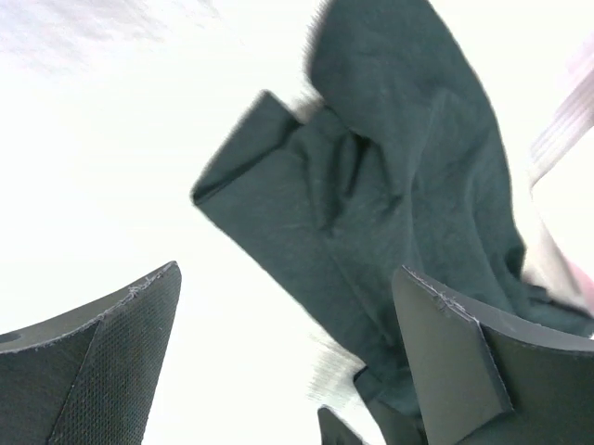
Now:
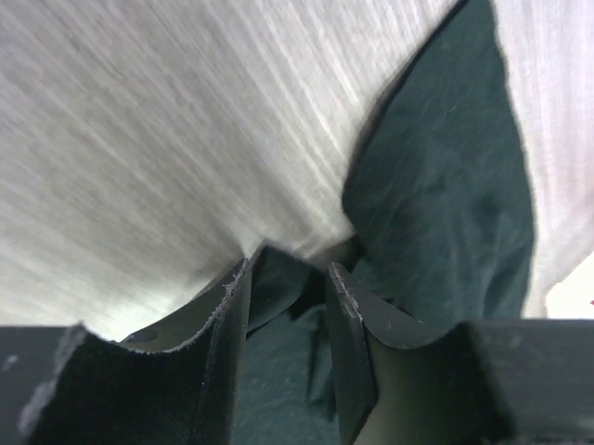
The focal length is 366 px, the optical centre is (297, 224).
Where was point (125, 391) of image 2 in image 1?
on the gripper
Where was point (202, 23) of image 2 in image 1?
out of view
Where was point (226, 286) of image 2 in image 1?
on the gripper
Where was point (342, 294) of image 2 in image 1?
on the gripper
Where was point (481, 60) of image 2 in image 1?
out of view
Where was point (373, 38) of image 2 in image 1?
out of view
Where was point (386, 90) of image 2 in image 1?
[316, 20]
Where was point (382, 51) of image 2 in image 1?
out of view
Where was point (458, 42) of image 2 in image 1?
out of view
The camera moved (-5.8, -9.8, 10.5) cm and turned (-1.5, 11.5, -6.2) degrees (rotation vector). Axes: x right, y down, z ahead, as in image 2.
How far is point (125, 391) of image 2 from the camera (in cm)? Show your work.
In image 1: it moves with the camera, so can't triangulate
Estimated depth: about 4.6 cm
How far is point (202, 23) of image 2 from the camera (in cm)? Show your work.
In image 1: out of view, so can't triangulate
Estimated depth: about 10.5 cm
